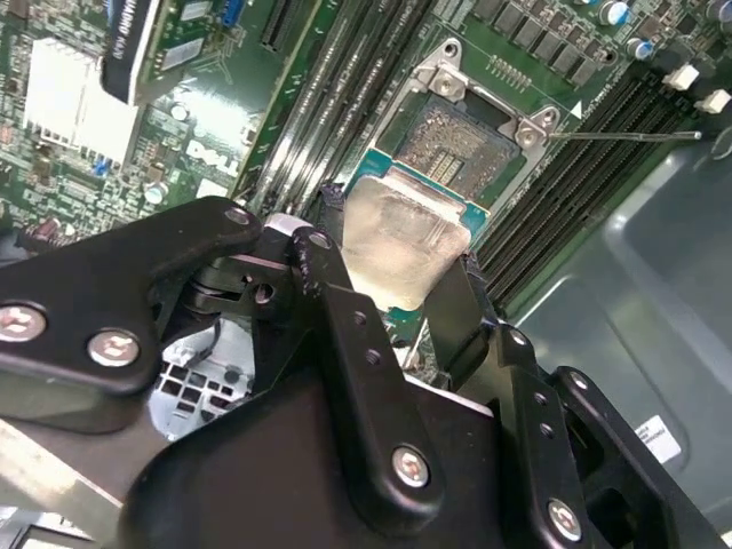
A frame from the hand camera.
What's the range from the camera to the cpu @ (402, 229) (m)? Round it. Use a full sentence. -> In this image, the depth of the cpu @ (402, 229) is roughly 0.14 meters.
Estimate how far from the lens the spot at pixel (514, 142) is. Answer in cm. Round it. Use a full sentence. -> From the lens, the spot at pixel (514, 142) is about 21 centimeters away.
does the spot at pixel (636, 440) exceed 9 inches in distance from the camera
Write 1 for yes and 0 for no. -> 0
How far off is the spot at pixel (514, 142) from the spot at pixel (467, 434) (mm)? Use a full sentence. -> From the spot at pixel (467, 434) to the spot at pixel (514, 142) it is 166 millimeters.
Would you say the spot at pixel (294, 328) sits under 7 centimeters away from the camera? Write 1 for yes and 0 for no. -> 0
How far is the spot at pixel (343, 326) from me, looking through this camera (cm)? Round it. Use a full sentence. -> From the lens, the spot at pixel (343, 326) is about 8 centimeters away.
